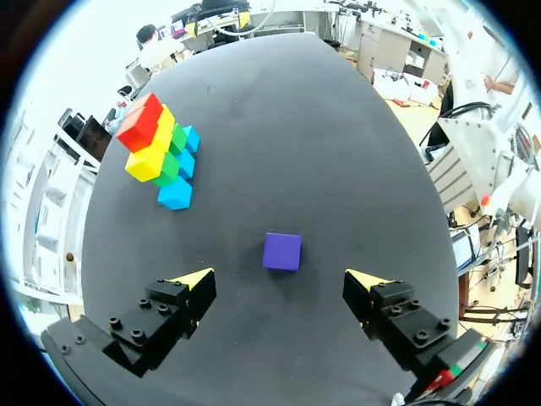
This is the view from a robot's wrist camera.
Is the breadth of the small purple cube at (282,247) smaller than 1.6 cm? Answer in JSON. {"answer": false}
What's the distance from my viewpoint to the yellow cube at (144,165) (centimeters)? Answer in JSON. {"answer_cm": 13.1}
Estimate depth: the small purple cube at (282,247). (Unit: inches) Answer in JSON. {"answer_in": 5.8}
